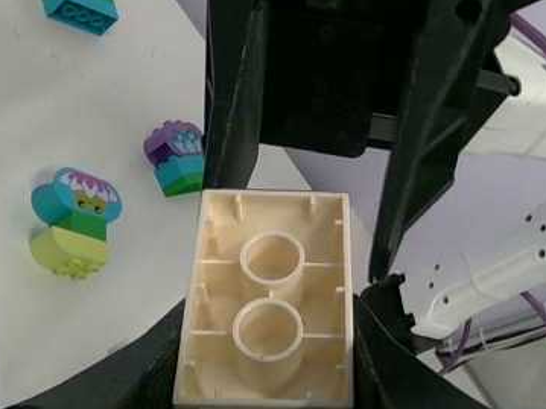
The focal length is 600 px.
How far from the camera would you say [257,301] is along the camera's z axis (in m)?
0.108

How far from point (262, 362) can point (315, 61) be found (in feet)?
0.423

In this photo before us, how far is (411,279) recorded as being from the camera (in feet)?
1.939

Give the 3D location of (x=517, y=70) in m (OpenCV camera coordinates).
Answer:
(0.139, -0.076, 0.335)

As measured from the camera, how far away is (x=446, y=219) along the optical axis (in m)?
0.878

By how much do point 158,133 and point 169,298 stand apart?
16.9 cm

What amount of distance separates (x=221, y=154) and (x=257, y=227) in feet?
0.132

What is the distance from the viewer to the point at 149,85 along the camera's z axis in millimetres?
667

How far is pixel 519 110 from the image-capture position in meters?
0.337

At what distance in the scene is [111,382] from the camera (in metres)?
0.089

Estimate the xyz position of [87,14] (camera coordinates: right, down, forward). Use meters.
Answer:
(-0.182, -0.187, 0.600)

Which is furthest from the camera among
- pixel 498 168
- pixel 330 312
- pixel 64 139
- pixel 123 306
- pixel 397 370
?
pixel 498 168

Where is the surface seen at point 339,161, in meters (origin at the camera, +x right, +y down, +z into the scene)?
(0.099, -0.062, 0.877)

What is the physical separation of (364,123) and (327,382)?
125mm

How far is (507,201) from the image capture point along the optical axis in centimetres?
83.6

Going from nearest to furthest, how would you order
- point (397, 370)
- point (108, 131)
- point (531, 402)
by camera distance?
point (397, 370)
point (108, 131)
point (531, 402)

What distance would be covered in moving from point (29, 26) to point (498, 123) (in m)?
0.433

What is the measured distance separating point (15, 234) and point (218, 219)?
374 millimetres

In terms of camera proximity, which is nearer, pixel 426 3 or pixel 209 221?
pixel 209 221

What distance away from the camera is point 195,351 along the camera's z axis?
107mm

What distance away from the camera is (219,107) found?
0.539 ft

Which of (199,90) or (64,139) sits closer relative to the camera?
(64,139)

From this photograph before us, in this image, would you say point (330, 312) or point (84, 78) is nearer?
point (330, 312)
